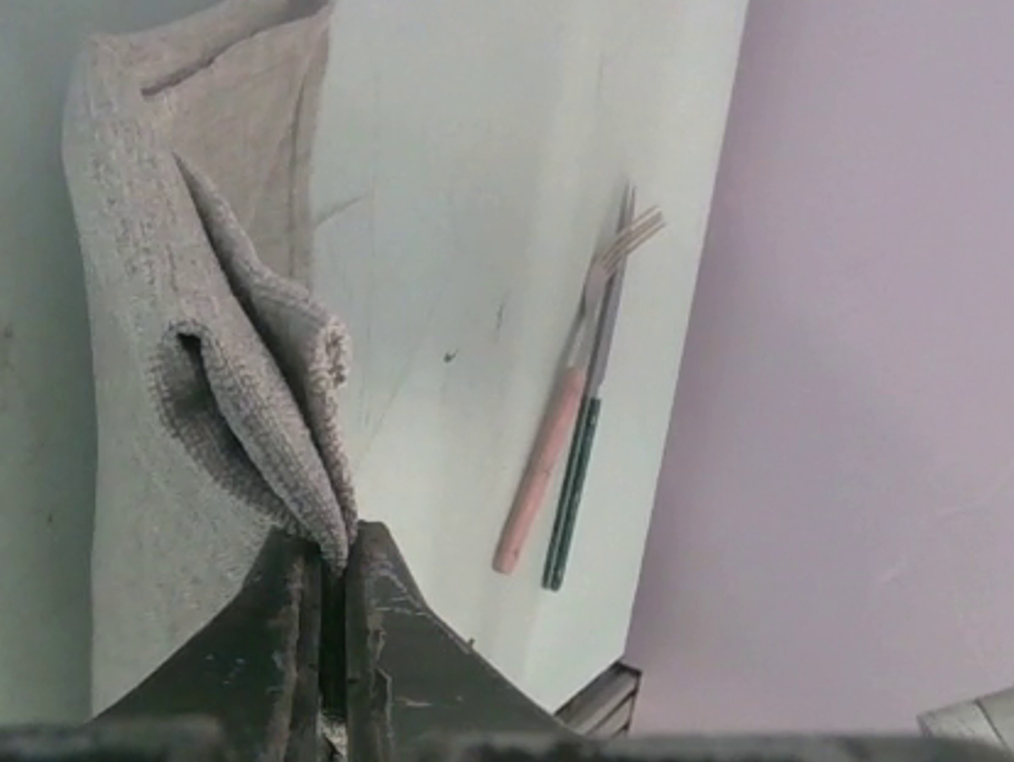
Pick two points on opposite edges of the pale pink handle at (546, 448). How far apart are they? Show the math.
Physical size ≈ 11.8 cm
Edges: (498, 572), (578, 369)
Size in the image = √((578 − 498)² + (572 − 369)²) = 218 px
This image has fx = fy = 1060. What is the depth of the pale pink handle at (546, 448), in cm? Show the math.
Depth = focal length × physical size / size in the image = 1060 × 11.8 / 218 = 57.4 cm
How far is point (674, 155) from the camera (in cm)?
64.2
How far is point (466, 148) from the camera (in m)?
0.427
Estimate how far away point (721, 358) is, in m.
0.789
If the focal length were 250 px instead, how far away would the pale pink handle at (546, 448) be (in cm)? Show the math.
Depth = focal length × physical size / size in the image = 250 × 11.8 / 218 = 13.5 cm
